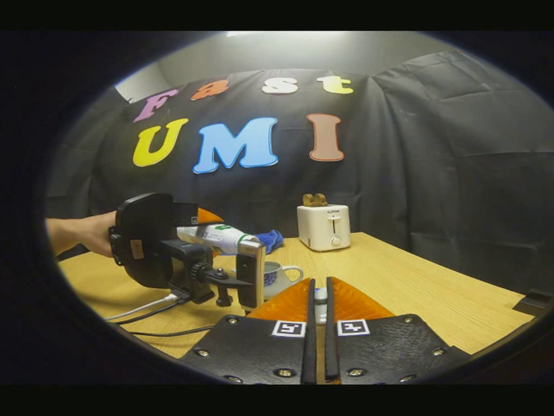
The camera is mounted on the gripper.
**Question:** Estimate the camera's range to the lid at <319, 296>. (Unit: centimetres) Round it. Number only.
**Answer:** 11

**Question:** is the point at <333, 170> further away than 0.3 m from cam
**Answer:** Yes

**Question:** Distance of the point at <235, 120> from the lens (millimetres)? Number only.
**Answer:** 747

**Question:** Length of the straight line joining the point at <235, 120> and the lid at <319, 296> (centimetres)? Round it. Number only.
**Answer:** 84

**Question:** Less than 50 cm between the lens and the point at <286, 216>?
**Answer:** No

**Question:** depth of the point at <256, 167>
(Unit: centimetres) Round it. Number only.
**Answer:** 73

